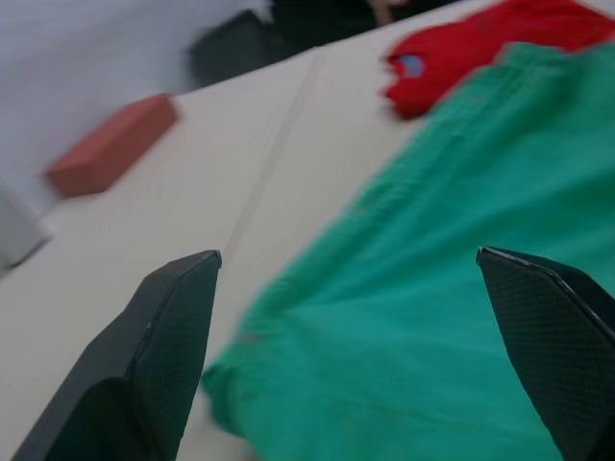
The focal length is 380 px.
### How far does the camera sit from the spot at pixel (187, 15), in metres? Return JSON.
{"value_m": 0.828}

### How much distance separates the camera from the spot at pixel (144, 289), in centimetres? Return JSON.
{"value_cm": 7.4}

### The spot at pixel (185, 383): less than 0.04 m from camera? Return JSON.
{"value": false}

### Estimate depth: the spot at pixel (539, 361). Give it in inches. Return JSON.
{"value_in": 3.0}

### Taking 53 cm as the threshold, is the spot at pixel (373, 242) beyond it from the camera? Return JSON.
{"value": false}

